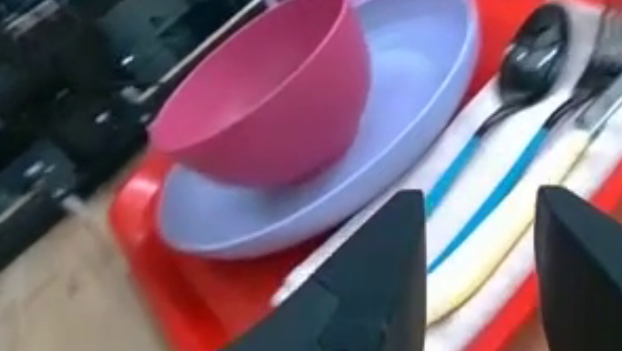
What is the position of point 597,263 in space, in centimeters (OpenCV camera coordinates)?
(3.2, 1.0, 7.3)

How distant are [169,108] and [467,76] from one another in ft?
0.662

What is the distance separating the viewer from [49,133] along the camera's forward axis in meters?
0.731

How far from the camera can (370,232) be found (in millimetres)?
89

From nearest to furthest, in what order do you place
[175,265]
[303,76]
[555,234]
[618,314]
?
1. [618,314]
2. [555,234]
3. [303,76]
4. [175,265]

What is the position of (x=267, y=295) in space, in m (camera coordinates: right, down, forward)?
(-0.021, 0.064, 0.390)

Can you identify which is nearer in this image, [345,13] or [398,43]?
[345,13]

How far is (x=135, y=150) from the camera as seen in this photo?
0.768 m

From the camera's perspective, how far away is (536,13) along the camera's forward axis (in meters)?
0.369

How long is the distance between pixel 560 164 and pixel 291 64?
239 millimetres

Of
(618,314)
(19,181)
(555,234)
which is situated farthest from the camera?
(19,181)

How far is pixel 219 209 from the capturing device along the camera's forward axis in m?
0.473

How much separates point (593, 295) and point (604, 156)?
229 millimetres

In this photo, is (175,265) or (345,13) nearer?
(345,13)

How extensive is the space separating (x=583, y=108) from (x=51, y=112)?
56.2 centimetres

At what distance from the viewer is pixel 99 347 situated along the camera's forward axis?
1.585ft

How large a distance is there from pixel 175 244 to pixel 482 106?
0.201 meters

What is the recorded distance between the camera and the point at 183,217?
473 millimetres

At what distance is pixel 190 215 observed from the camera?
47.5cm

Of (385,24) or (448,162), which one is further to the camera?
(385,24)

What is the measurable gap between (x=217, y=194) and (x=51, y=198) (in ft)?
1.106

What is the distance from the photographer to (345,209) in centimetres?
35.8

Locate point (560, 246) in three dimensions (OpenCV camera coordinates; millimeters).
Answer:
(32, 9, 84)
